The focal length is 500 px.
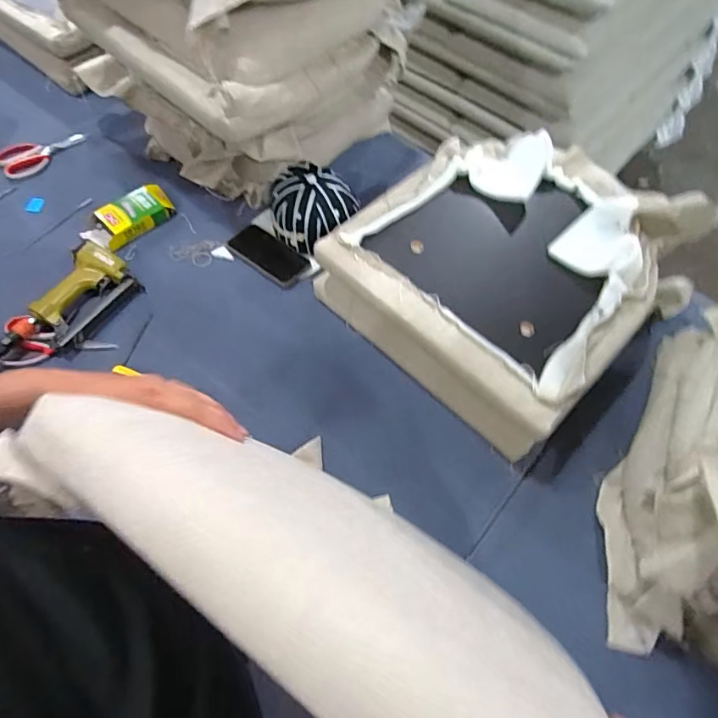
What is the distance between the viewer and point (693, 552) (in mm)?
537

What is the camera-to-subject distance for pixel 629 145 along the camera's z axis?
1821 mm

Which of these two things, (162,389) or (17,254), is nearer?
(162,389)

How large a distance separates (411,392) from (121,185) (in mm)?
742

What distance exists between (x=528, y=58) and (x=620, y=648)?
1.321m

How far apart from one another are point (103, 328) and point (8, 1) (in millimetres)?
889

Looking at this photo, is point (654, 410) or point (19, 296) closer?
point (654, 410)

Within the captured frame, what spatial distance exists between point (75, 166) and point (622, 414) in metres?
1.193

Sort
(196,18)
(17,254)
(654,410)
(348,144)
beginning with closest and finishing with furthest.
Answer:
(196,18) < (654,410) < (17,254) < (348,144)

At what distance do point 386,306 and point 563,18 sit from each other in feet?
3.010

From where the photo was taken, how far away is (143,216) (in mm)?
957

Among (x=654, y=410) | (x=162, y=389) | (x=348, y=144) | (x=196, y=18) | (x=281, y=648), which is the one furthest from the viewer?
(x=348, y=144)

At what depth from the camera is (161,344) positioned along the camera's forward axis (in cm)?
85.5

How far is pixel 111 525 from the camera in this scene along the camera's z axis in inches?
12.43

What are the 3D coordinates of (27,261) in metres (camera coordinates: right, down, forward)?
(-0.633, -0.185, 0.933)

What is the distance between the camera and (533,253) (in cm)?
84.3

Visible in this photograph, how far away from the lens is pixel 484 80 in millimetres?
1465

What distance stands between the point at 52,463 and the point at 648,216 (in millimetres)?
859

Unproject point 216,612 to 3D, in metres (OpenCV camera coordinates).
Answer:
(-0.080, 0.143, 0.273)

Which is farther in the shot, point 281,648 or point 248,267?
point 248,267

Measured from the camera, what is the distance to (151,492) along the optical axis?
0.318 m

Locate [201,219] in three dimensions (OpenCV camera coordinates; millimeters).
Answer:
(-315, -278, 986)

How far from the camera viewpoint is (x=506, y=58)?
1353 millimetres
